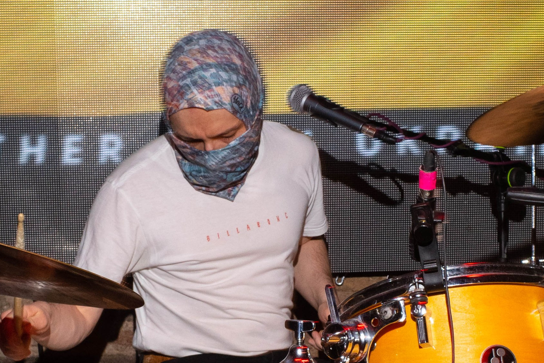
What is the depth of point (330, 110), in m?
1.69
